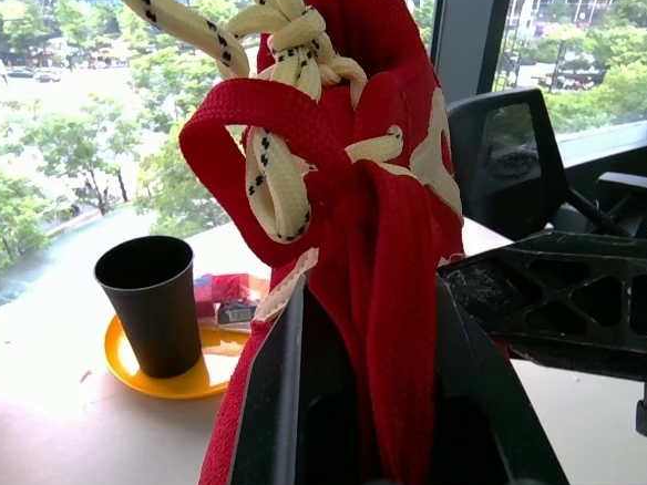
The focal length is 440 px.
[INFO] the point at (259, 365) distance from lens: 6.3 centimetres
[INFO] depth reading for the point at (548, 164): 103.8 centimetres
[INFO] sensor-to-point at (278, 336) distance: 6.8 centimetres
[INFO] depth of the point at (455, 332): 6.5 centimetres
